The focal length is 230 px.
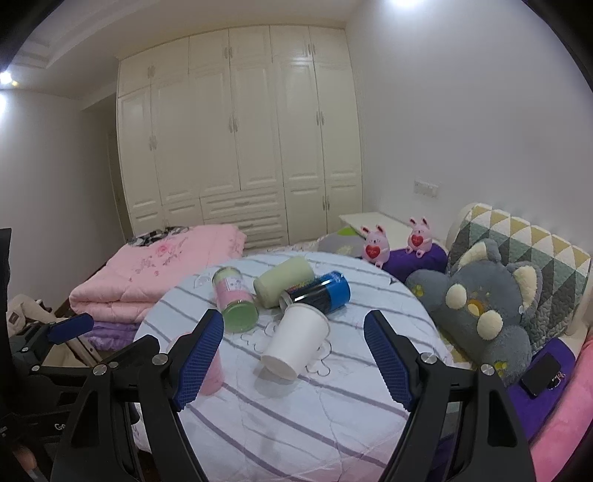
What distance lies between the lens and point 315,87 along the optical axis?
171.0 cm

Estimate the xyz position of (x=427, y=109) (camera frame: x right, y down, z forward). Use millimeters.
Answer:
(818, -881, 1007)

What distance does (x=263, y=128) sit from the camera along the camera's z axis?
1.804 metres

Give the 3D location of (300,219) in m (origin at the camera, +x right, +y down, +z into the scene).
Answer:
(0.065, -0.338, 2.179)

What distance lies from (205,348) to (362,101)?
7.490ft

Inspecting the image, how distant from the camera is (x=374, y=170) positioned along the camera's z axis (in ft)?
6.067

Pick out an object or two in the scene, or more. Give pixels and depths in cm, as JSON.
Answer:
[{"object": "white paper cup", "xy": [297, 339], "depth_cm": 26.6}]

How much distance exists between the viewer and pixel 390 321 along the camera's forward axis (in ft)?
1.130

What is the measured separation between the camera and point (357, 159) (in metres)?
2.049

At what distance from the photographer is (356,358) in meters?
0.285

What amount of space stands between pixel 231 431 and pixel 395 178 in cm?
179.7

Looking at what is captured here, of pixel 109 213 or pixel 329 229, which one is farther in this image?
pixel 109 213

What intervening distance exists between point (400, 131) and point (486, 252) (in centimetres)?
115.5

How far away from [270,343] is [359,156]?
217.9cm

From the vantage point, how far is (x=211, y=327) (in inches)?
3.86

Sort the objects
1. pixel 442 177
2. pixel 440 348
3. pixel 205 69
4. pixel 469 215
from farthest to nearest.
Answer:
pixel 205 69
pixel 442 177
pixel 469 215
pixel 440 348

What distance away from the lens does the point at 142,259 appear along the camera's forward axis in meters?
1.104

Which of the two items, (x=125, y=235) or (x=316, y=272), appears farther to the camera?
(x=125, y=235)
